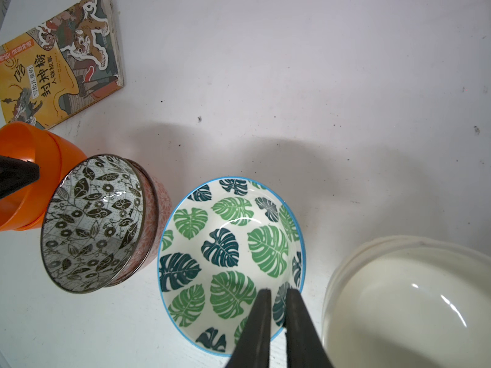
Q1. Please estimate the fingertips' distance from the green leaf bowl at column 232, row 248.
[1] 5 inches [2] 3 inches [3] 1 inch [4] 8 inches
A1. 1

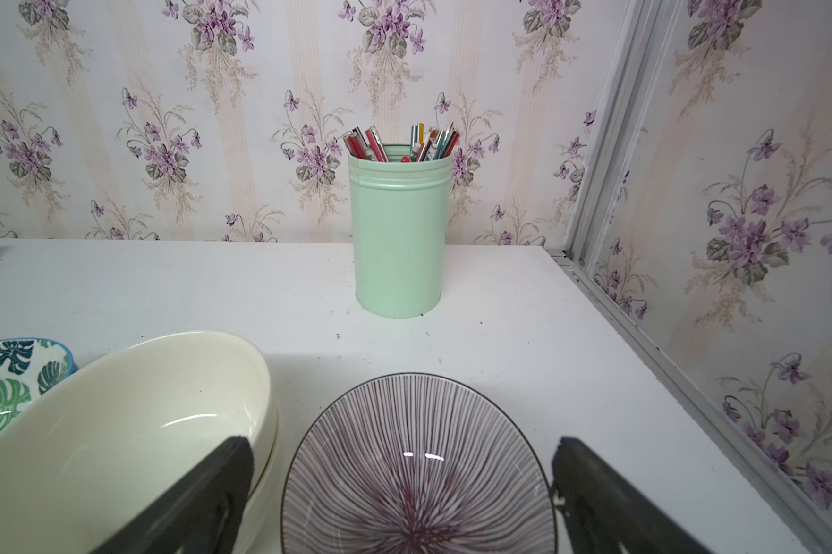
Q2. Please estimate the fingertips' distance from the purple radial-striped bowl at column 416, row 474.
[1] 4 inches [2] 2 inches
A2. 1

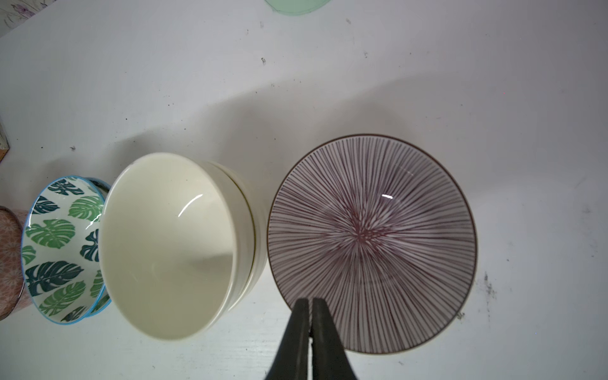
Q3. Please estimate the fingertips' distance from the cream bowl at column 180, row 257.
[1] 11 inches [2] 6 inches
A3. 2

